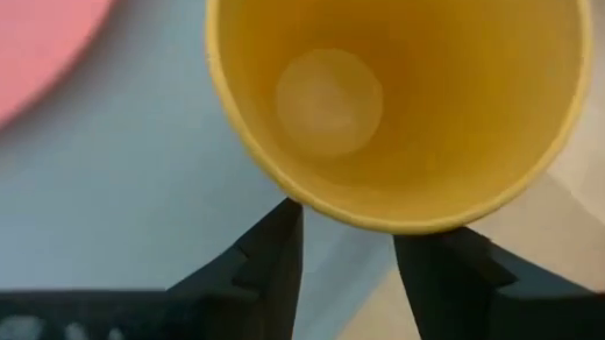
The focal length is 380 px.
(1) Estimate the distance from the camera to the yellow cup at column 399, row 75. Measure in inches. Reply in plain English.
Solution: The depth is 5.2 inches.
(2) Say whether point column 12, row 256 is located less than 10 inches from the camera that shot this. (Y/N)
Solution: Y
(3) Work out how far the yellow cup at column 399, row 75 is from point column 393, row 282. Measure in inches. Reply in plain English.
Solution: 3.6 inches or so.
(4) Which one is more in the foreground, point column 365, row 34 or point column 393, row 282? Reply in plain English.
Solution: Point column 365, row 34 is in front.
